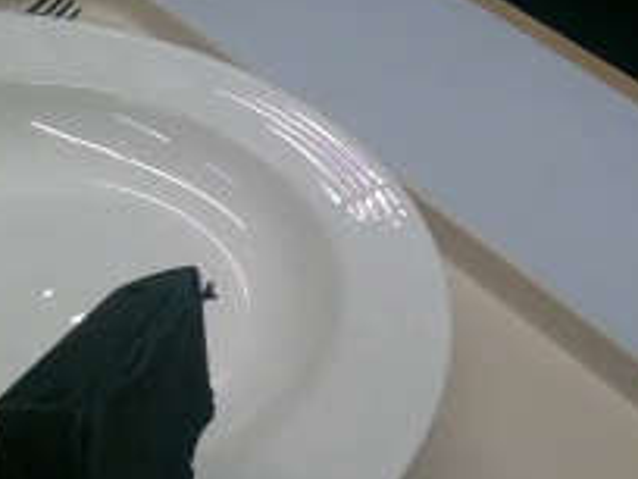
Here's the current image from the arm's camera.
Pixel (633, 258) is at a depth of 12 in.
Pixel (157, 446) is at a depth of 3 in.
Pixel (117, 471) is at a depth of 3 in.
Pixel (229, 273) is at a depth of 9 in.
